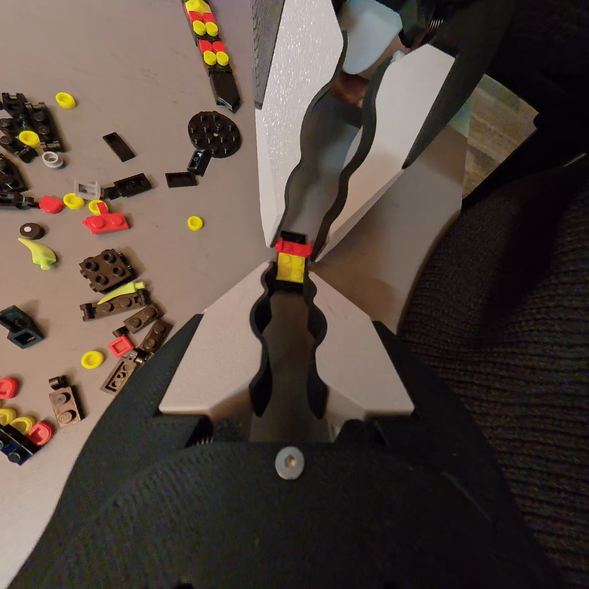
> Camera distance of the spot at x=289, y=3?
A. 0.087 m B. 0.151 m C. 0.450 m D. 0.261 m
A.
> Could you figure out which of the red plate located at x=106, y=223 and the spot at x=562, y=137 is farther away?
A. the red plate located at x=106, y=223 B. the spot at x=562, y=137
B.
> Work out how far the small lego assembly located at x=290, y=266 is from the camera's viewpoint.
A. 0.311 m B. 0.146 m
B.
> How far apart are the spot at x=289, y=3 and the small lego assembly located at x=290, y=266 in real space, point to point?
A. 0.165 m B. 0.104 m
B.
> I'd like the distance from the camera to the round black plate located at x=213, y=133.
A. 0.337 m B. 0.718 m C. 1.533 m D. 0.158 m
D.
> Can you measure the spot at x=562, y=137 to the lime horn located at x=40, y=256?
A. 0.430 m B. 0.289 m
A.
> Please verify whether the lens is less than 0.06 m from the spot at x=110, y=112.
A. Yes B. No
B.
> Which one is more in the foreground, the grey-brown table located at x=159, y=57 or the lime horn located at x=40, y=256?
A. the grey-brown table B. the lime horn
B.
